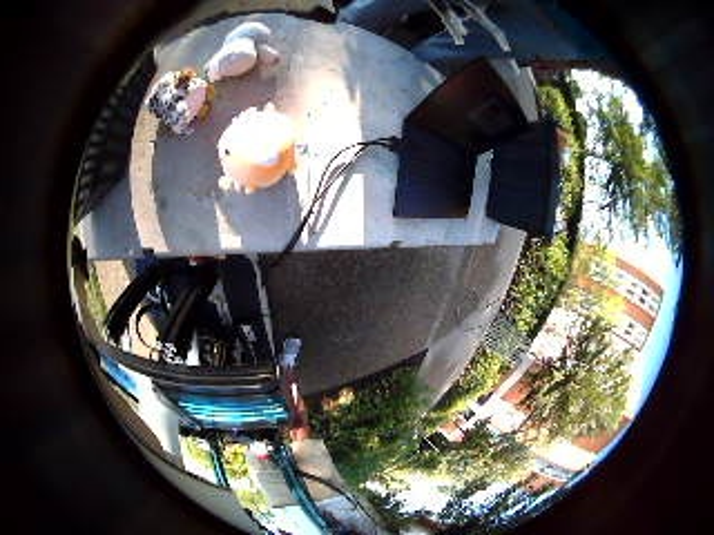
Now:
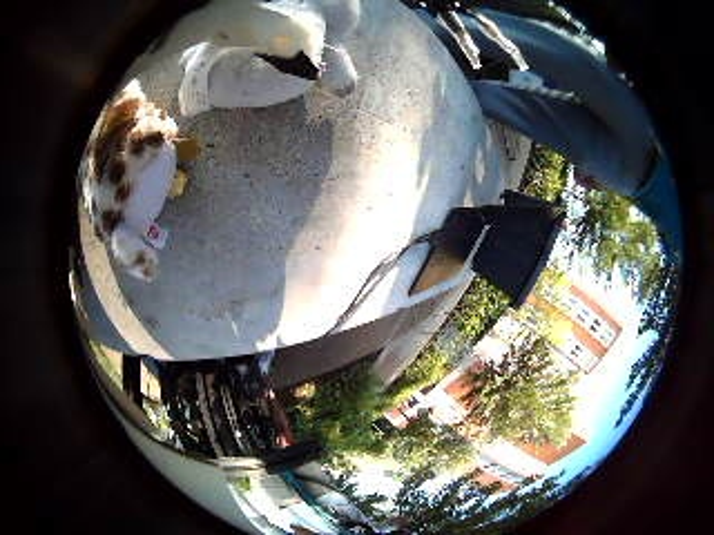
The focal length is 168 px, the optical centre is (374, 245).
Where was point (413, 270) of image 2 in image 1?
[388, 185]
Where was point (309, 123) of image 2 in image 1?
[264, 78]
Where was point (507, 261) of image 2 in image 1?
[520, 193]
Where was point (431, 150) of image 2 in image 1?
[357, 78]
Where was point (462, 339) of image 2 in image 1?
[516, 337]
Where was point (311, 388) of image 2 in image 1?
[349, 395]
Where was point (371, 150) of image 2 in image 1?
[303, 83]
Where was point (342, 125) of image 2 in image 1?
[282, 76]
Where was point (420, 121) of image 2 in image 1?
[339, 64]
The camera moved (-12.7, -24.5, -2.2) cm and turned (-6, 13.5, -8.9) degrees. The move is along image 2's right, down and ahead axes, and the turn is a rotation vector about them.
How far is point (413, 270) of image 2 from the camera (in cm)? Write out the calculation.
Match in image 1: (388, 185)
Lens distortion: small
Without the rotation = (388, 185) rotated by (6, -13.5, 8.9) degrees = (359, 164)
Shift in y = 164 − 270 = -106 px
Pixels from centre = 164 − 245 = -81 px
Depth = (focal length × move down − pixels from centre × move ahead) / shift = (168 × (-24.5) − (-81) × (-2.2)) / (-106) = (-4116 − 178.2) / (-106) = -4294.2 / (-106) = 40.5 cm
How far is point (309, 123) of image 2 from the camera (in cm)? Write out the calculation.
Match in image 1: (264, 78)
Lens distortion: too large to triangulate
Depth by eye ≈ 12.5 cm
